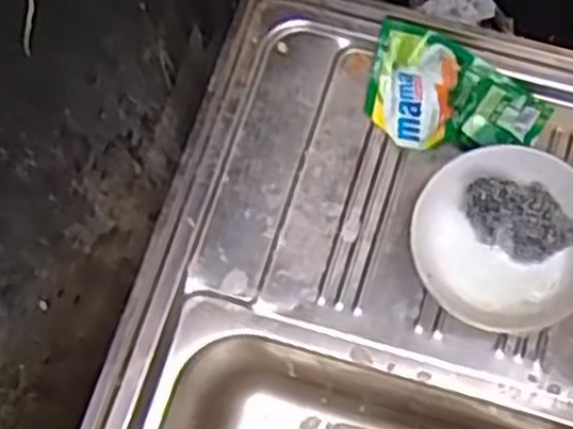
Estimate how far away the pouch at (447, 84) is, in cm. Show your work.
Opposite edges: (370, 71), (549, 116)
Physical size ≈ 15.7 cm
Size in the image = √((549 − 370)² + (116 − 71)²) = 185 px
Focal length ≈ 830 px
Distance from the camera = focal length × physical size ÷ size in the image = 830 × 15.7 ÷ 185 = 70.4 cm
